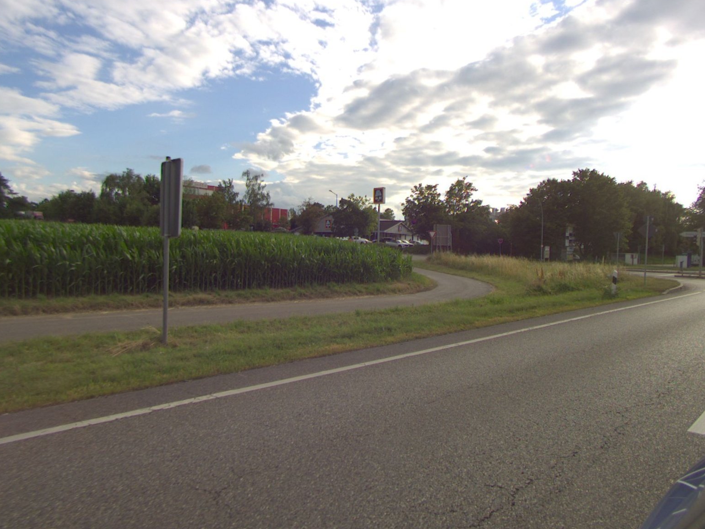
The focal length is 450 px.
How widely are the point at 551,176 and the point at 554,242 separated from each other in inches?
394

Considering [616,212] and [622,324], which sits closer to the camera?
[622,324]

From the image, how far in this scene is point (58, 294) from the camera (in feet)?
40.6

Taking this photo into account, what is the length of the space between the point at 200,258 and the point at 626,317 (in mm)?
12136

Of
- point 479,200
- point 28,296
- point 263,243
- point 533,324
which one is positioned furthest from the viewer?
point 479,200

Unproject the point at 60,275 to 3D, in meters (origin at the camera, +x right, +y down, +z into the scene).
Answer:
(-8.02, 0.29, 12.04)

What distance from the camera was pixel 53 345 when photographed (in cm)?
768

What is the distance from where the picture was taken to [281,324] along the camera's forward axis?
412 inches

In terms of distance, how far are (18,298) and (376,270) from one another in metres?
15.0

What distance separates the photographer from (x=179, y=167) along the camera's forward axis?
24.2 ft

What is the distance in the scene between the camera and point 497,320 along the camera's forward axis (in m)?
10.5

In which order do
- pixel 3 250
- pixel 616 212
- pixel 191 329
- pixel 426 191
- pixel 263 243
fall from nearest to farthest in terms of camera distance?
1. pixel 191 329
2. pixel 3 250
3. pixel 263 243
4. pixel 616 212
5. pixel 426 191

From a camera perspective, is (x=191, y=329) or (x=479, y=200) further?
(x=479, y=200)

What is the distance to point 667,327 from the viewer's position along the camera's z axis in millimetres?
9954

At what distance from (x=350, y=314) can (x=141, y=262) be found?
21.0 ft

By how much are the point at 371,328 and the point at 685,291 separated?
17.8 meters

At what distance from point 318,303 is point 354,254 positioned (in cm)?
548

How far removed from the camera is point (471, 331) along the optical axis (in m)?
9.12

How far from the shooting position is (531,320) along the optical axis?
10.8m

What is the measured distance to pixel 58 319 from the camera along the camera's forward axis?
1023 centimetres

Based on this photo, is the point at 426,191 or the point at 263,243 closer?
the point at 263,243

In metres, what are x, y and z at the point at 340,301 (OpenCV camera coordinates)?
(-0.44, 1.24, 16.18)

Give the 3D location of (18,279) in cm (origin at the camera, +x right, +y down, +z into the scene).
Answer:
(-864, 37, 1129)
